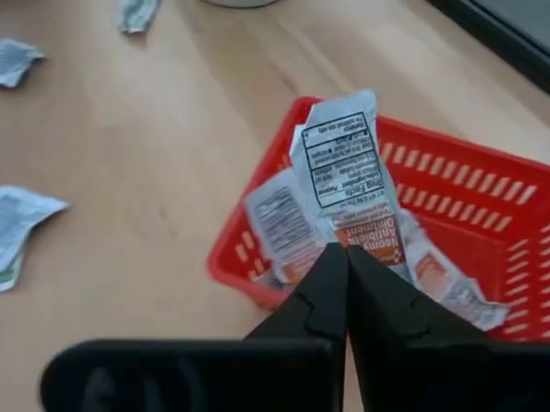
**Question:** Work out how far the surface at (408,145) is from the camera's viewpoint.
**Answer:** around 0.207 m

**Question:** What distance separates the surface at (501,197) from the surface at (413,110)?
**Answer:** around 0.124 m

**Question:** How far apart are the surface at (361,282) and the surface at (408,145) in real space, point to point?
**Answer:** around 0.148 m

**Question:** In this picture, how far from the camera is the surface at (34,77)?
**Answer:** around 0.307 m

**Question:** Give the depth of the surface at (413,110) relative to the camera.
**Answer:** around 0.303 m

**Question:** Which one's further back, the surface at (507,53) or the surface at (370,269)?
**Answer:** the surface at (507,53)

